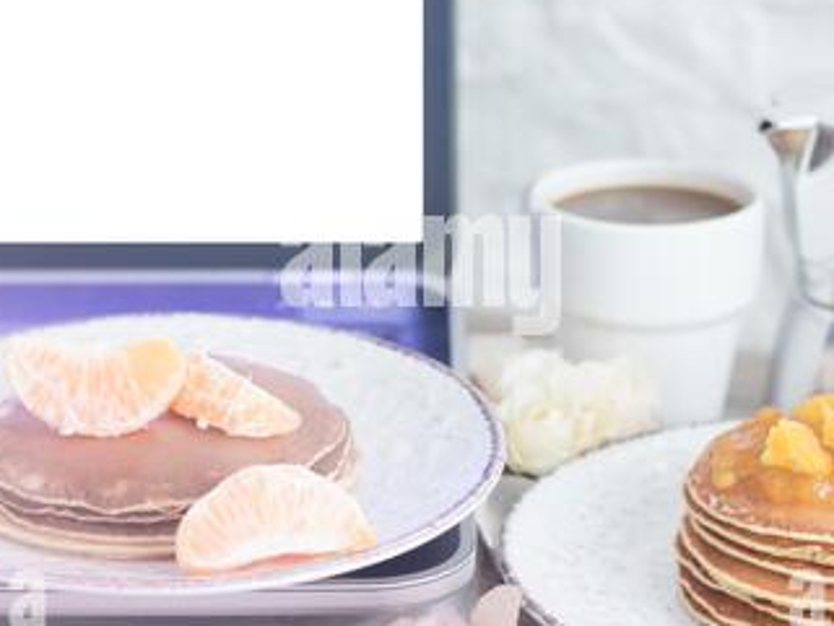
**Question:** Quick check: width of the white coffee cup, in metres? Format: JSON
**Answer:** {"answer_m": 0.08}

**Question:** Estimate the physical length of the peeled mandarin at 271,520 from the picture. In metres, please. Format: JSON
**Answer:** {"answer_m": 0.05}

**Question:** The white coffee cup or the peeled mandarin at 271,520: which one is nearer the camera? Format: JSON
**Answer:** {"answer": "peeled mandarin"}

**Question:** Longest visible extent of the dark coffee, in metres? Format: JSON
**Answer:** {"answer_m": 0.07}

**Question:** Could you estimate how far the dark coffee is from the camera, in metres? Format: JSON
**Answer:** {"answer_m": 1.07}

